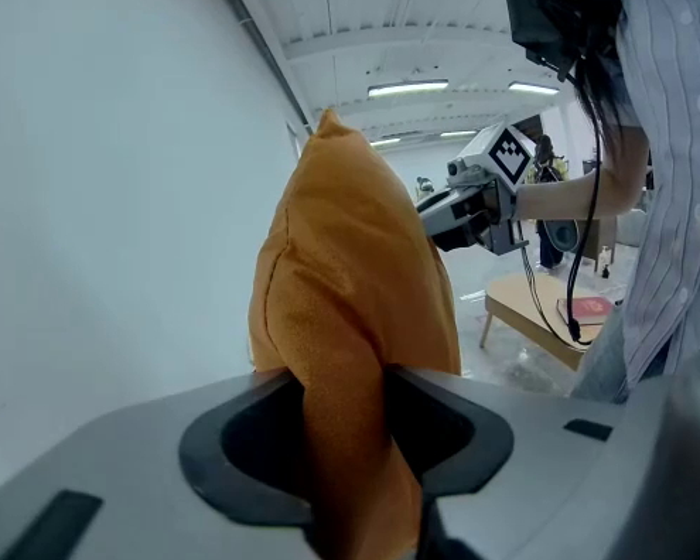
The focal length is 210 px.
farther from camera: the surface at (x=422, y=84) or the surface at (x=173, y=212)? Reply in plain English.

the surface at (x=422, y=84)

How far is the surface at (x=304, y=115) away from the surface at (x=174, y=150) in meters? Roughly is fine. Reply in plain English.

3.2 meters or so.

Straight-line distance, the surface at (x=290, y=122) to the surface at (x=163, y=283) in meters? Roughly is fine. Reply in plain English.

The distance is about 3.0 meters.

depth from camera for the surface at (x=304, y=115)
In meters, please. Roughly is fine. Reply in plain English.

Approximately 2.7 meters.

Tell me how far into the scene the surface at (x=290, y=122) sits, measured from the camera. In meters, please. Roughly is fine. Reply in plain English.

Roughly 2.4 meters from the viewpoint.

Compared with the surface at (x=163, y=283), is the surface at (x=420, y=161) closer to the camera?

No

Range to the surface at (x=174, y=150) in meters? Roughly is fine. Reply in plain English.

0.4 meters, roughly.

